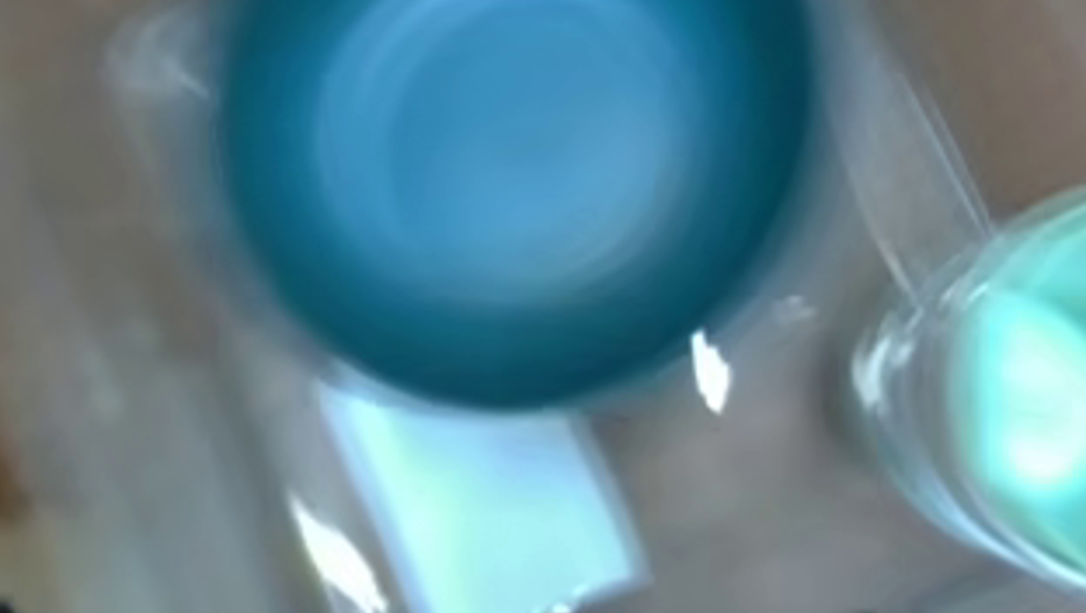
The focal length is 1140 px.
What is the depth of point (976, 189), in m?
0.36
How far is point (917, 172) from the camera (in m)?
0.36
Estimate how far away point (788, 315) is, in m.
0.36
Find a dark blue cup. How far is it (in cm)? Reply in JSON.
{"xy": [520, 15], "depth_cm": 35.0}
